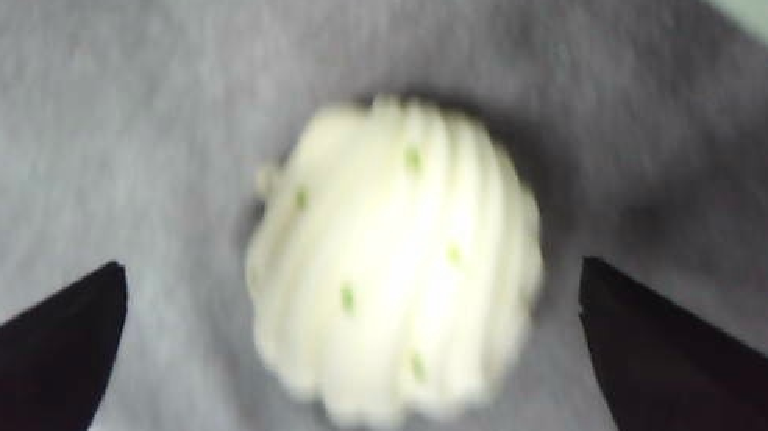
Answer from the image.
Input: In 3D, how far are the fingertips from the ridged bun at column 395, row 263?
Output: Roughly 13 millimetres
